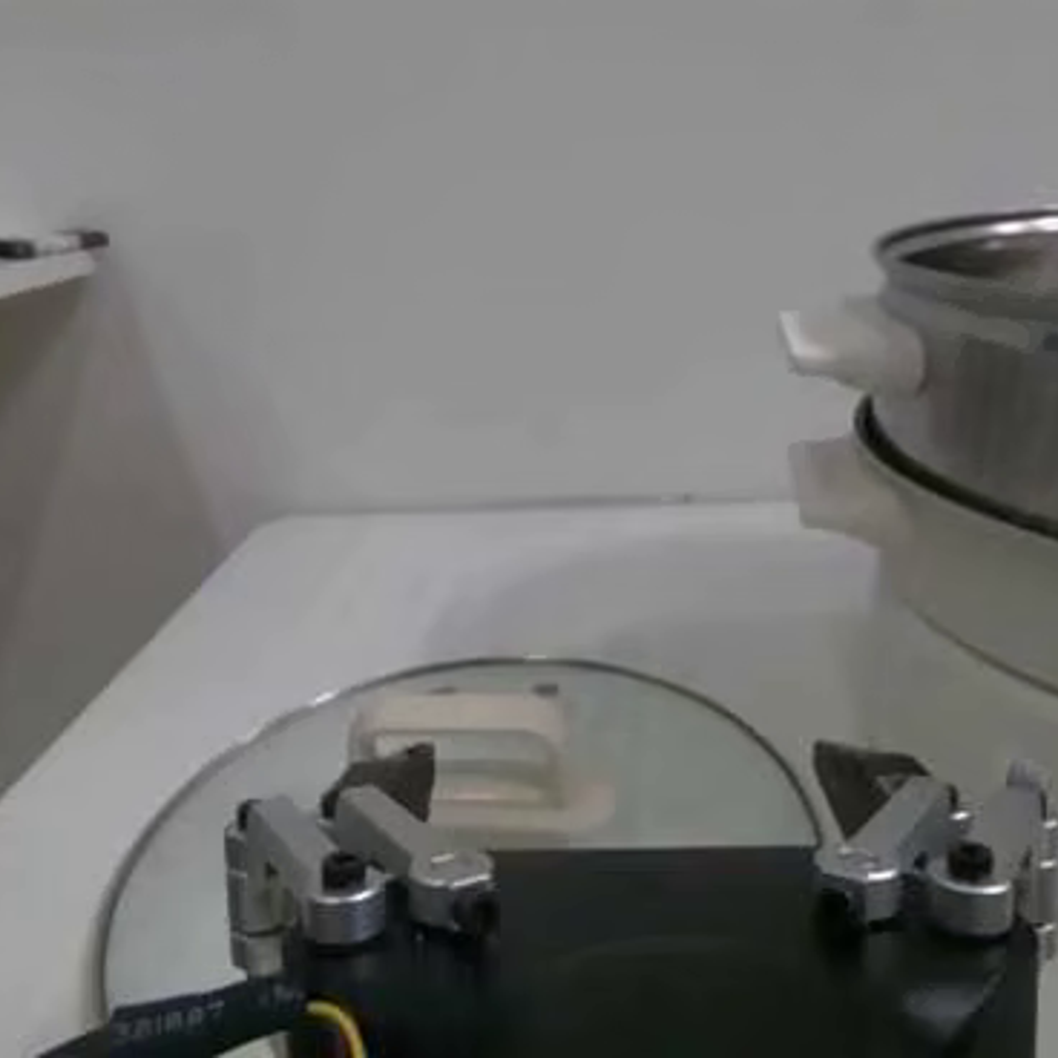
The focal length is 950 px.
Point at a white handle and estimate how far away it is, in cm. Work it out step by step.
Position in the image: (846, 343)
Opposite edges: (783, 346), (921, 346)
Size in the image = 921 − 783 = 138 px
True size ≈ 4.8 cm
Distance from the camera = focal length × true size / size in the image = 950 × 4.8 / 138 = 33.0 cm
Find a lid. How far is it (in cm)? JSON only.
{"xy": [648, 792], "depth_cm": 41.4}
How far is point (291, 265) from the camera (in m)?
0.667
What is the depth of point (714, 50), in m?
0.598
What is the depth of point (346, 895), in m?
0.152
